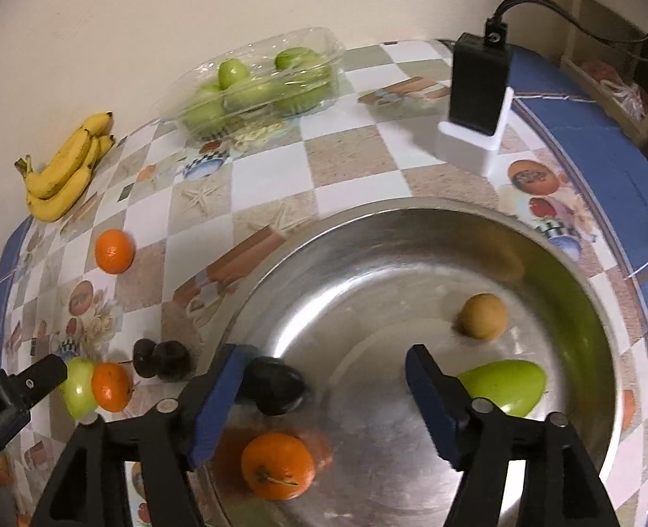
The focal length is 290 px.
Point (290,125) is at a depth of 25.4 centimetres.
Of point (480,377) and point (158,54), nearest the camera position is point (480,377).
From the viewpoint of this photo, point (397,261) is 16.6 centimetres away.
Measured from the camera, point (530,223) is 16.6 centimetres away.
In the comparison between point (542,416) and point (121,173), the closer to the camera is point (542,416).
